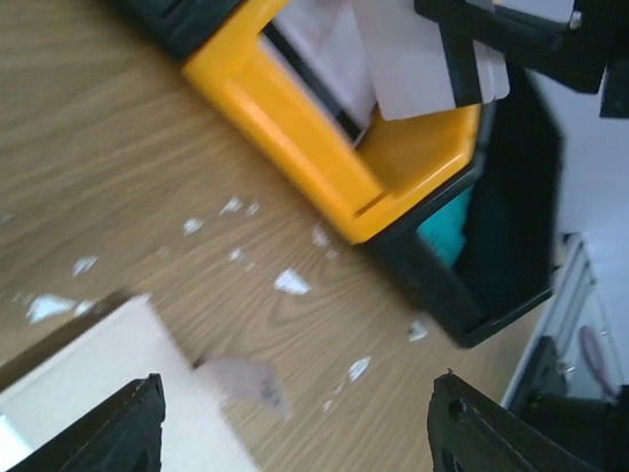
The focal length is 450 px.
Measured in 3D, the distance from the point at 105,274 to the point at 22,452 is 6.4 centimeters.
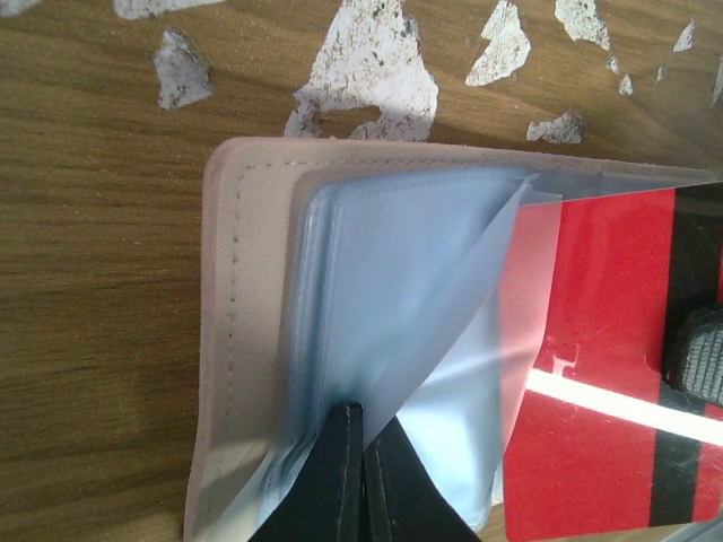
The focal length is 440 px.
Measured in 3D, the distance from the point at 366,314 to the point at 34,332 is 5.5 centimeters.
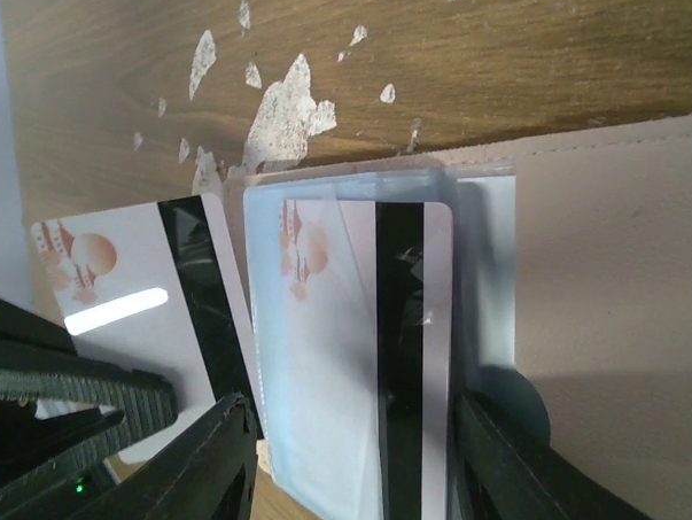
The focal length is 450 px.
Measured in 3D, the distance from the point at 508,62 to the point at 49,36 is 35.4 centimeters.
